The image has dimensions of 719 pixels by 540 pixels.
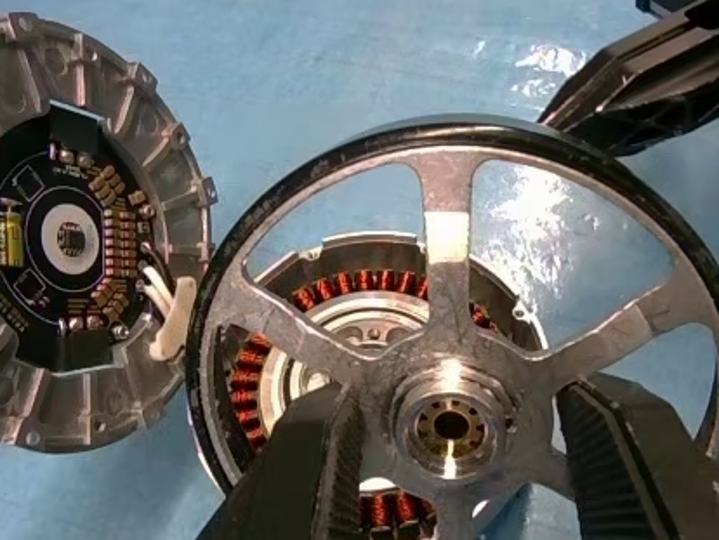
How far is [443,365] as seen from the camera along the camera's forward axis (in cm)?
9.5

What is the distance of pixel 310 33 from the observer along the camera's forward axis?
1.037 ft

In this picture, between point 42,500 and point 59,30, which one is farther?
point 42,500

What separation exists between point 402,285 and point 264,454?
0.112 metres

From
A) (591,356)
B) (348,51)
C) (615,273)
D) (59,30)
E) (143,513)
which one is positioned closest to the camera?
(591,356)

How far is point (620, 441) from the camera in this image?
74 millimetres

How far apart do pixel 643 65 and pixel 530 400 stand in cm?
11.4

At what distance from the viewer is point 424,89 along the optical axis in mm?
290

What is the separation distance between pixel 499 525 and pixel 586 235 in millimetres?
107

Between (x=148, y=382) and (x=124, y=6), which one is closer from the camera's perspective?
(x=148, y=382)

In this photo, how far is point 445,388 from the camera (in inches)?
3.64

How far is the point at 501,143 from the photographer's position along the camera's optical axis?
0.287 ft

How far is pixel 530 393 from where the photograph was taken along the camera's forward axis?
0.094 meters

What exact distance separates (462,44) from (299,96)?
7.7 centimetres

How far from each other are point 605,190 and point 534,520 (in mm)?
122

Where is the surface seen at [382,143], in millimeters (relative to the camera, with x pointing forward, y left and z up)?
(90, -3, 16)

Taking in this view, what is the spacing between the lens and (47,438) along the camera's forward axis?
139mm

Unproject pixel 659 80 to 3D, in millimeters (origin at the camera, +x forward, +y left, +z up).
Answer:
(172, -76, 48)

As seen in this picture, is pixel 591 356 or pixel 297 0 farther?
pixel 297 0

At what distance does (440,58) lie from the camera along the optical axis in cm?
30.1

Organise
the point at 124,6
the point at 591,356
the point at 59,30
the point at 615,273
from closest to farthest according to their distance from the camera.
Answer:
the point at 591,356, the point at 59,30, the point at 615,273, the point at 124,6

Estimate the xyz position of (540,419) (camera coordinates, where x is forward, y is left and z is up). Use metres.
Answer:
(0.094, -0.025, -0.021)

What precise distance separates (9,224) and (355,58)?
0.636 feet
